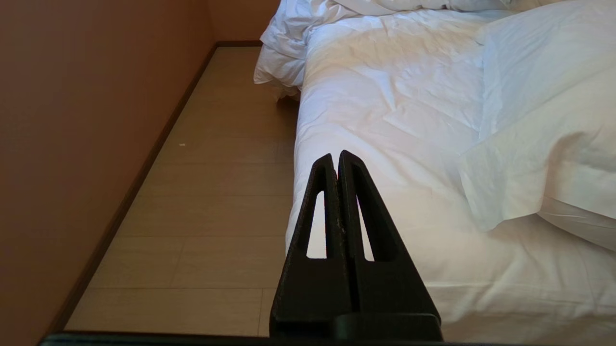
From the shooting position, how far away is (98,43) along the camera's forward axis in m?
1.102

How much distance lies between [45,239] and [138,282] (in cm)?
29.1

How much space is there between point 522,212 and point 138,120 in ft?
4.666

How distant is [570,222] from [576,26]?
367mm

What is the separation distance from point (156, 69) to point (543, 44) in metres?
1.521

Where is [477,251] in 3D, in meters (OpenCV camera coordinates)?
(0.230, 0.100, 0.419)

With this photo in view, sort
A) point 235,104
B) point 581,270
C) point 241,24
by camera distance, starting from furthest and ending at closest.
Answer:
point 241,24 > point 235,104 > point 581,270

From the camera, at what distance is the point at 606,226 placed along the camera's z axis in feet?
1.120

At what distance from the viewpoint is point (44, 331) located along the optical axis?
0.891 m

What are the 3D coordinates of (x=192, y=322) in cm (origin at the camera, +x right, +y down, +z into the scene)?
(-34.3, 43.6, 92.7)

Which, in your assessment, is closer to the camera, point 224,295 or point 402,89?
point 402,89

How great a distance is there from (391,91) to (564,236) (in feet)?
1.409

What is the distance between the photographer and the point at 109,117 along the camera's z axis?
1153 millimetres

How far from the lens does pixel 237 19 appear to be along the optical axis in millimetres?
2342

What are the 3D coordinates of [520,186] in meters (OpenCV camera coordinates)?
(0.240, 0.011, 0.349)

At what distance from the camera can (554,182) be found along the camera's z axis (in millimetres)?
345

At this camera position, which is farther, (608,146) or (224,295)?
(224,295)

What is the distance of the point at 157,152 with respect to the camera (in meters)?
1.471

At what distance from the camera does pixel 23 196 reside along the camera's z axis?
2.668ft

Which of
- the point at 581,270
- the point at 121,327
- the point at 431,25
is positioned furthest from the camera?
the point at 431,25

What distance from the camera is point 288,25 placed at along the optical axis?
1109 millimetres

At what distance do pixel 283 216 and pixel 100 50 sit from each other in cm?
89.6
